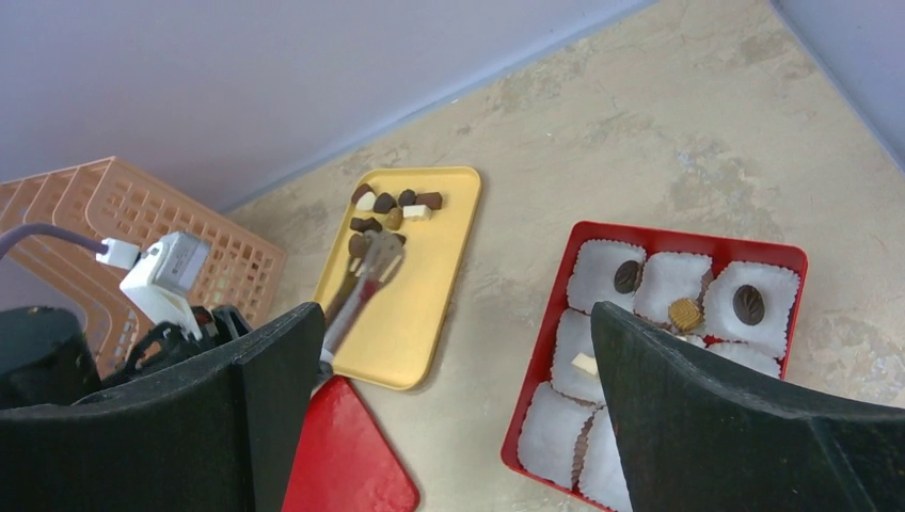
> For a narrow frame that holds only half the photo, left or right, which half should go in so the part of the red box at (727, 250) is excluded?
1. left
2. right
1.
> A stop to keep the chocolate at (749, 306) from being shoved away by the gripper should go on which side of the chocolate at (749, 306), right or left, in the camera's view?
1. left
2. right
2.
